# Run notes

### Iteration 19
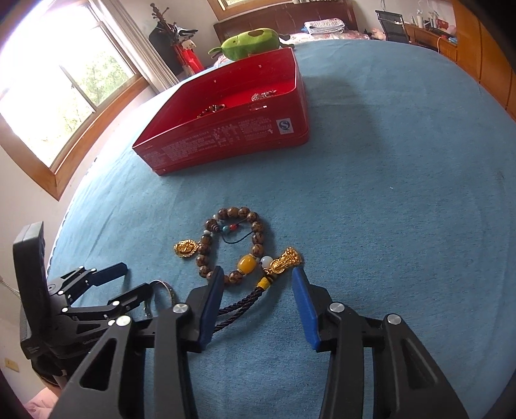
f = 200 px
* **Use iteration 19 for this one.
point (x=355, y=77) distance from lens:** 26.0 centimeters

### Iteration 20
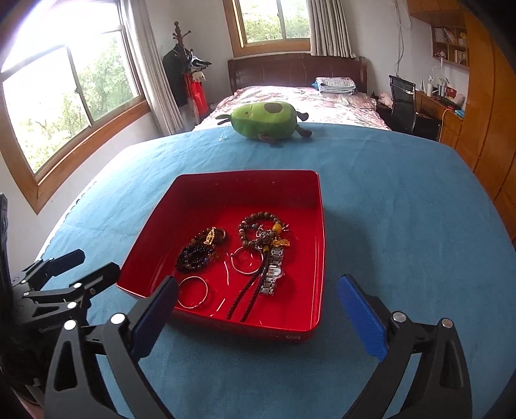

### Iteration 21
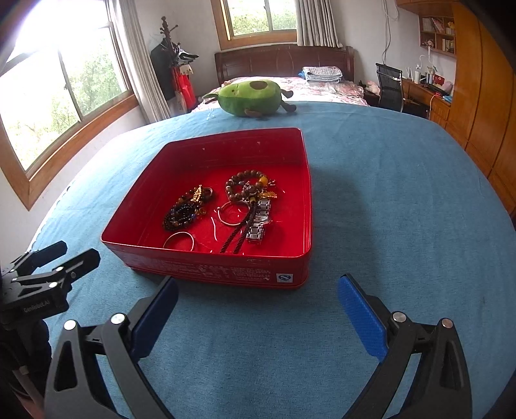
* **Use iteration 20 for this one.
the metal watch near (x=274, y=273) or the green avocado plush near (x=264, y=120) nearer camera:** the metal watch
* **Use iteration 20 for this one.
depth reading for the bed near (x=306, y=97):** 179.3 centimeters
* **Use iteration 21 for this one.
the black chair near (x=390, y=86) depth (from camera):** 139.4 centimeters
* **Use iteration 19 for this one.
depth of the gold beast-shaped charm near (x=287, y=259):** 15.4 centimeters
